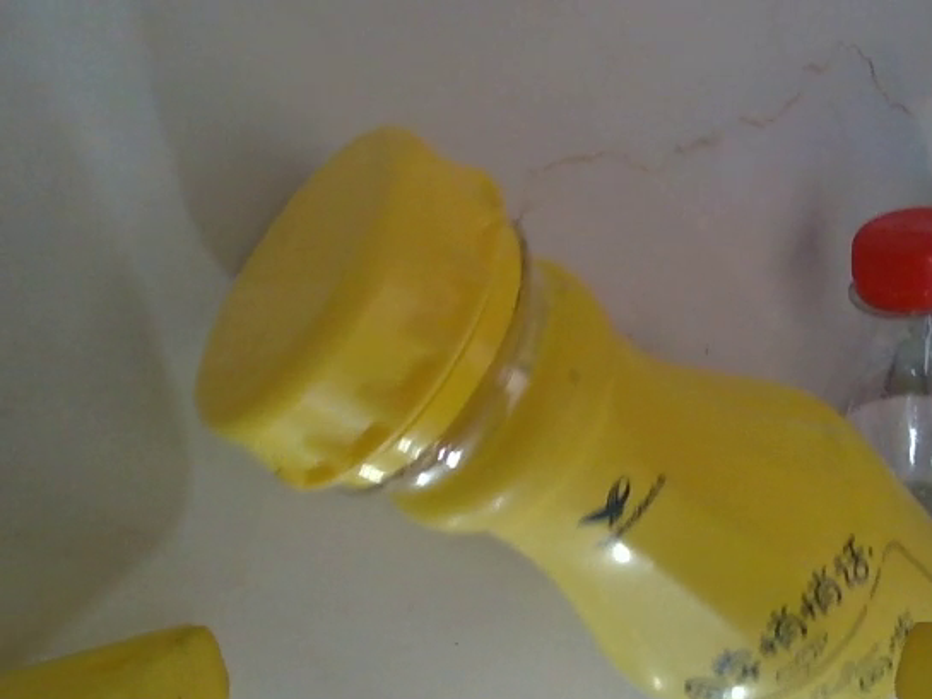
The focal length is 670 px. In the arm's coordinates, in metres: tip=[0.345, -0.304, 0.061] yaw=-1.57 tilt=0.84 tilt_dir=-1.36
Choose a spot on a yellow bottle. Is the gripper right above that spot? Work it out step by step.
Yellow bottle: at (684, 532)
Spot straight below the gripper: (390, 561)
Error right in the picture ~ 0.019 m
Error up in the picture ~ 0.014 m
Picture right, in the arm's axes = (cos(yaw), sin(yaw)) = (cos(-1.57), sin(-1.57)) = (0.001, -1.000)
Picture up, in the arm's axes = (-sin(yaw), cos(yaw)) = (1.000, 0.001)
Move = error right * picture right + error up * picture up = 0.019 * (0.001, -1.000) + 0.014 * (1.000, 0.001) = (0.014, -0.019) m
New position = tip + move = (0.345, -0.304) + (0.014, -0.019) = (0.359, -0.323) m
Distance to move = sqrt(0.014**2 + (-0.019)**2) = 0.024 m
Lined up (within 0.02 m)? 0.024 >= 0.02, so no
